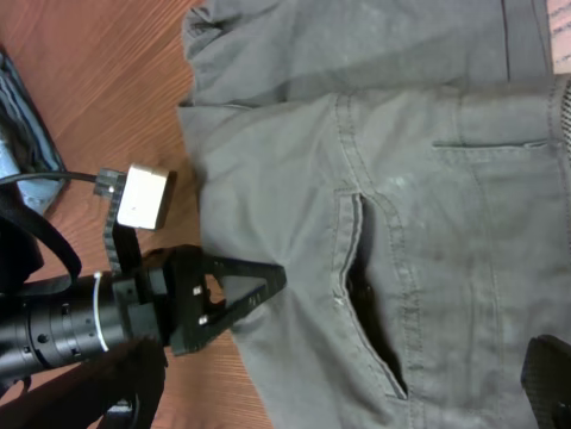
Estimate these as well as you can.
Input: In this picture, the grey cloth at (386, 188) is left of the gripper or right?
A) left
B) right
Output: B) right
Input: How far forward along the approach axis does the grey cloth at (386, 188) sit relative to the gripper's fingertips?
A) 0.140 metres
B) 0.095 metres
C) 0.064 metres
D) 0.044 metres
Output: A) 0.140 metres
